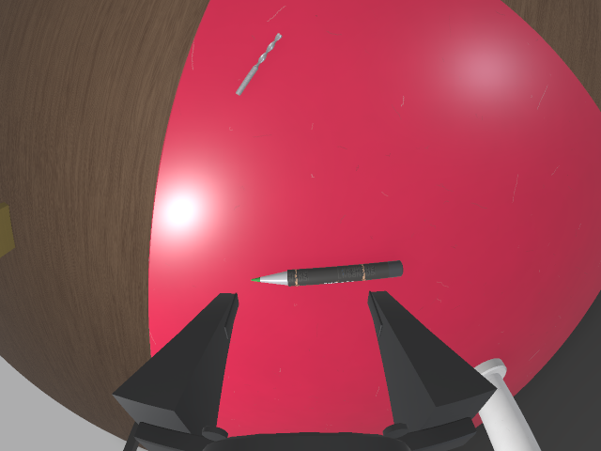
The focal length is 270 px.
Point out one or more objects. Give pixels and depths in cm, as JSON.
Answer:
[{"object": "marker", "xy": [335, 274], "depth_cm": 22.7}]

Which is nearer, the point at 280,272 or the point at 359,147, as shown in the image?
the point at 359,147

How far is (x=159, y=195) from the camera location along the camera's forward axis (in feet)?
0.705

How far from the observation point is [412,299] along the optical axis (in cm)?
25.5

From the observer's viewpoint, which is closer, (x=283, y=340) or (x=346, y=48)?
(x=346, y=48)

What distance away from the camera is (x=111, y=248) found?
1.135m

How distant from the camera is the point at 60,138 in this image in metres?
0.907

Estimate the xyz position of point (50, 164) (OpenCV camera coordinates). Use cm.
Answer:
(-134.8, -32.4, 95.5)

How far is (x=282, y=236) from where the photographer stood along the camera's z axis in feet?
0.749

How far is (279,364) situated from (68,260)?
165.2 centimetres

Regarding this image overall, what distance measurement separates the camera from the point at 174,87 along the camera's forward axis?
85.8 centimetres

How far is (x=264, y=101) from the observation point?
185 millimetres

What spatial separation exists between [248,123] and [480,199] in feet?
0.717

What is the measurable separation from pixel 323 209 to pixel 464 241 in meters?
0.147

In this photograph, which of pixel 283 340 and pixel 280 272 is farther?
pixel 283 340

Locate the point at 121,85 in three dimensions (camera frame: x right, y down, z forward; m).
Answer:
(-0.758, -0.590, 0.837)

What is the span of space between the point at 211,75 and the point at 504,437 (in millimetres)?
528

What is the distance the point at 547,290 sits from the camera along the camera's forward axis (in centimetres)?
26.0
